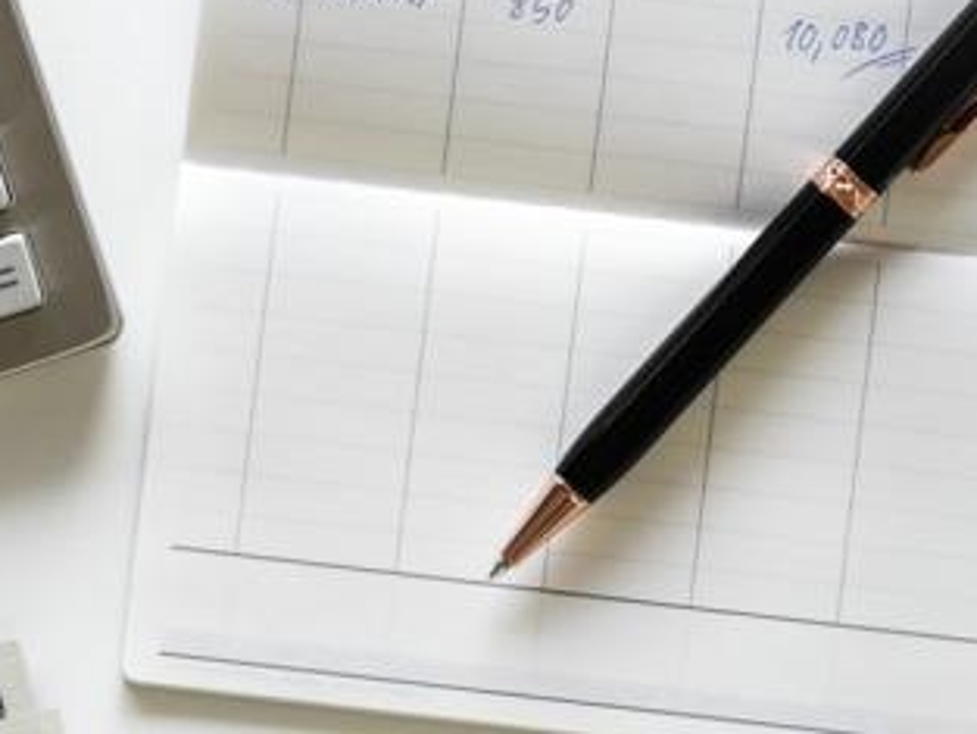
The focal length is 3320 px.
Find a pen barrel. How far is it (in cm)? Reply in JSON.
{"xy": [703, 342], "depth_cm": 51.6}
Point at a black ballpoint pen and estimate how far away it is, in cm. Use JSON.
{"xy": [828, 213], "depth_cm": 51.4}
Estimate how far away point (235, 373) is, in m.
0.53
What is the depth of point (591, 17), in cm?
52.6
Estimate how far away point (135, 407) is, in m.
0.53
